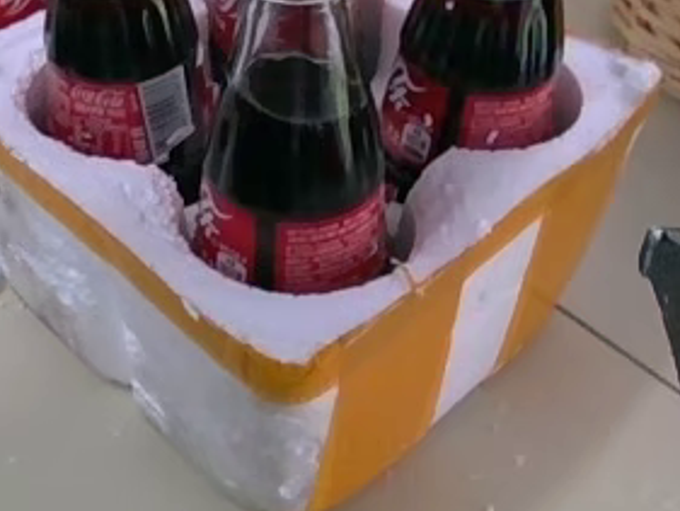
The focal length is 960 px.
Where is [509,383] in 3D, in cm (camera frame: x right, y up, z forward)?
(5.6, -4.3, 34.0)

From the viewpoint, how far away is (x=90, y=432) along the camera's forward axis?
12.20 inches

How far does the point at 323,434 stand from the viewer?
24.9 centimetres

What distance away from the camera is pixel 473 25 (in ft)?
0.876

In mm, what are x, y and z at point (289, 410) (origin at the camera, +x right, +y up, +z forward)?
(-13, -37, 234)

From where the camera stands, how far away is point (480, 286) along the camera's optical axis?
0.275 m

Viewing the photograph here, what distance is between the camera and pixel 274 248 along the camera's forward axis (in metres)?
0.237

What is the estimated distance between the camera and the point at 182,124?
0.284 m

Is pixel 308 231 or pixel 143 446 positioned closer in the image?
pixel 308 231

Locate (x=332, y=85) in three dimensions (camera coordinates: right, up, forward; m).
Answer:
(-0.002, 0.039, 0.219)

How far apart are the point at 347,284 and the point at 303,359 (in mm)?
32

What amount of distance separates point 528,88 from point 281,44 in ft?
0.299

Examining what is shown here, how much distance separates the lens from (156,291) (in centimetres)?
24.0

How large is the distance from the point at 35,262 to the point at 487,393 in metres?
0.158

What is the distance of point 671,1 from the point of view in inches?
16.90

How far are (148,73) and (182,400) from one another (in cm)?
9.4

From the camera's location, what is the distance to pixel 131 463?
11.95 inches

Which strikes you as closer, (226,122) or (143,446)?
(226,122)

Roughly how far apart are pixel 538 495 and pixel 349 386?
0.328ft

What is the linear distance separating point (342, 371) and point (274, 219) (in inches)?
1.59
